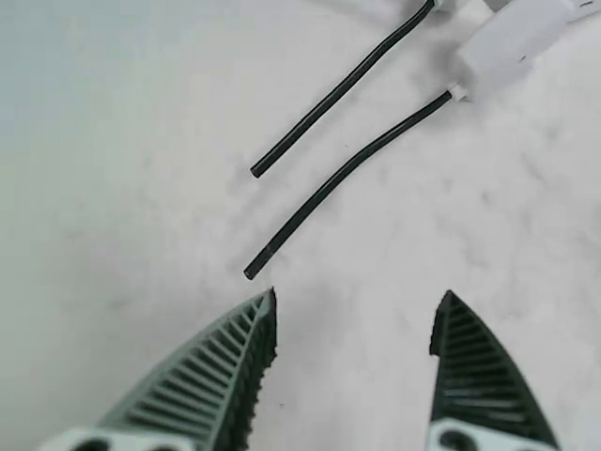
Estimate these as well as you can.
Operator: Depth check: which is nearer the camera, the point at 565,378 or the white connector at 512,42?
Robot: The point at 565,378.
Operator: depth from camera for the point at 133,95
(Unit: millimetres)
Robot: 208 mm.
Operator: What's the distance from my viewpoint to the point at 56,279? (Unit: millimetres)
Robot: 182 mm.
Operator: Estimate the true distance between the point at 116,211 and the white connector at 512,42. (Unit: millimetres)
Robot: 180 mm.
Operator: Say the depth of the point at 290,104. (Unit: millimetres)
Robot: 193 mm.
Operator: What distance separates the point at 116,144 from the camera? (Unit: millimetres)
Robot: 200 mm.
